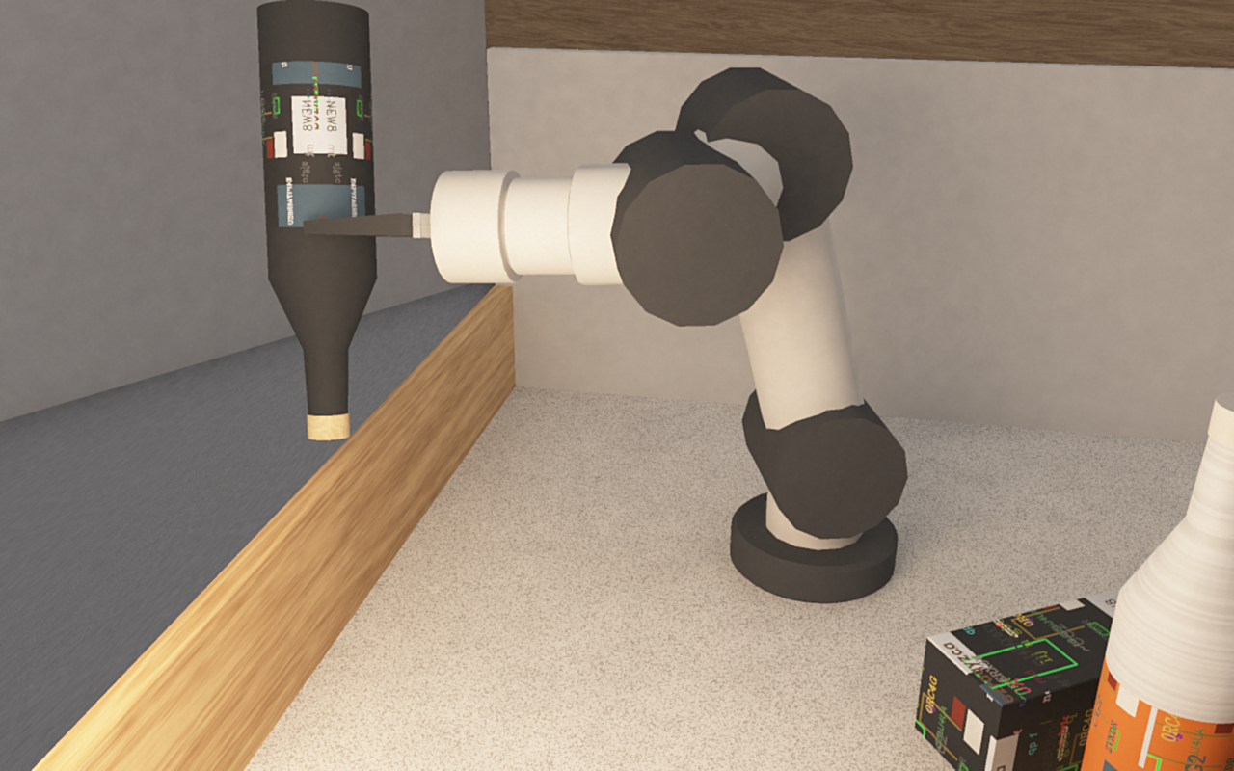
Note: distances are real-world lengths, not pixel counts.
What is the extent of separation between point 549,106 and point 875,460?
1.773 ft

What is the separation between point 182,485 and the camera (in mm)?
2995

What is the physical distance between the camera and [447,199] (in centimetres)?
74.7

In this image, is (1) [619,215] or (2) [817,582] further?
(2) [817,582]

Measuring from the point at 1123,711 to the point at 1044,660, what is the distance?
0.467 ft

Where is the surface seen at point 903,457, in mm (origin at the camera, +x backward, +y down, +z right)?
(-865, 55, 221)

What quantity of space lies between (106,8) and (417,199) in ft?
4.348

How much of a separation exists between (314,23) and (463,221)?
0.168m

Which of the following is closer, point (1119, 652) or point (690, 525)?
point (1119, 652)

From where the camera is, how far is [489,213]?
73.9 cm

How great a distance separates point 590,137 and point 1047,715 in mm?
734

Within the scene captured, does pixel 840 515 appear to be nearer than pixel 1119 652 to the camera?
No

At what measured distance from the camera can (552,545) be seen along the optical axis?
979 millimetres

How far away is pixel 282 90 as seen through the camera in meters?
0.758

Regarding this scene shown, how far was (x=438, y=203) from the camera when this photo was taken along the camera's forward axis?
74.7 centimetres

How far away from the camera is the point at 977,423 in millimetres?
1219

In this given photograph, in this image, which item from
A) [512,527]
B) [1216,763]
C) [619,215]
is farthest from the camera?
[512,527]

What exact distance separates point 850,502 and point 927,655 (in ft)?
0.544

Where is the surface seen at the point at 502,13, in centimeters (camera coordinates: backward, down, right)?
(-425.1, -140.6, -43.2)

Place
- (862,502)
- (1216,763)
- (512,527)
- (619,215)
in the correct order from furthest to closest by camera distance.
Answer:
(512,527) → (862,502) → (619,215) → (1216,763)

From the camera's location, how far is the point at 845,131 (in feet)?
2.494

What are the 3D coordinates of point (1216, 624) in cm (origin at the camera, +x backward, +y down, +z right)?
(-52.9, 11.2, 28.2)

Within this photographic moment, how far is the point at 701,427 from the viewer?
1.206m
